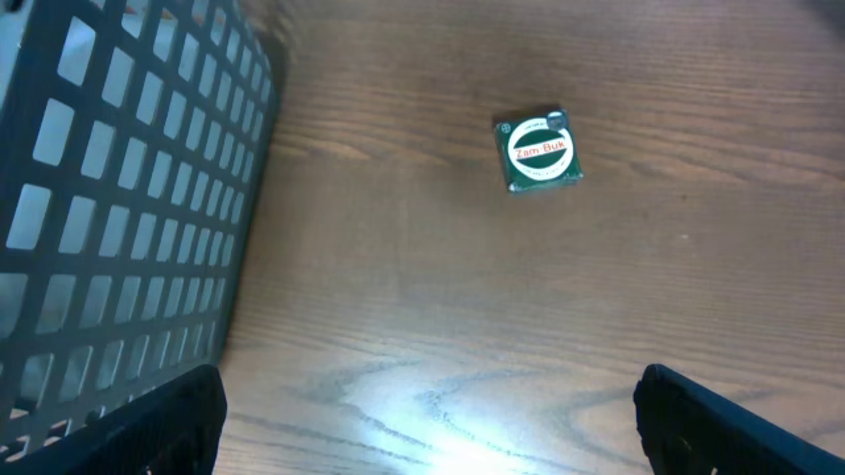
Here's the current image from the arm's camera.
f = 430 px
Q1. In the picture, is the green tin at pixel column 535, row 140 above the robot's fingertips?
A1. yes

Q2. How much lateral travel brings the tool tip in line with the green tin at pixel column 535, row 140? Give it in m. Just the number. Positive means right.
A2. 0.096

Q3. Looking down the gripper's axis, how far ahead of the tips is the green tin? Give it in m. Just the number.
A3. 0.305

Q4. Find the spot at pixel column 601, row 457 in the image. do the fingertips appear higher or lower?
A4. higher

